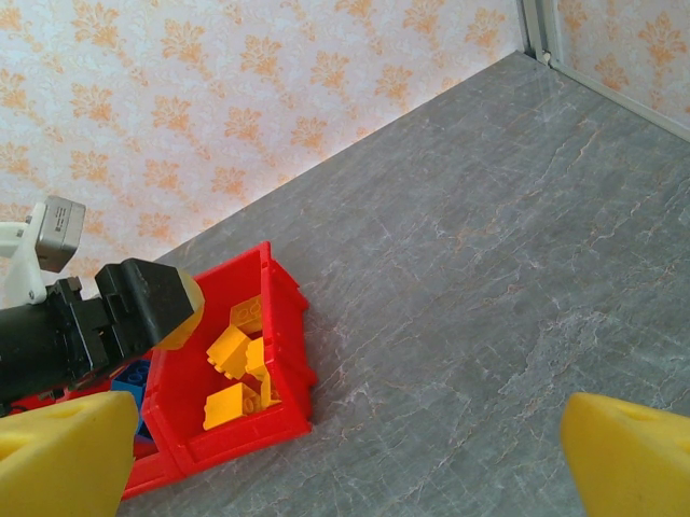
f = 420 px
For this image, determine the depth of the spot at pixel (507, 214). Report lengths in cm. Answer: 40.9 cm
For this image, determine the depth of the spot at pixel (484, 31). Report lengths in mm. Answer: 583 mm
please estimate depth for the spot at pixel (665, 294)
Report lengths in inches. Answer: 11.8 in
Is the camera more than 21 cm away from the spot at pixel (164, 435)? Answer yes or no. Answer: yes
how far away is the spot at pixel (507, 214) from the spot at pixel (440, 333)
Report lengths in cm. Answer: 13.9 cm
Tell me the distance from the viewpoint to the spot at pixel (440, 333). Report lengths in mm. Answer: 361 mm
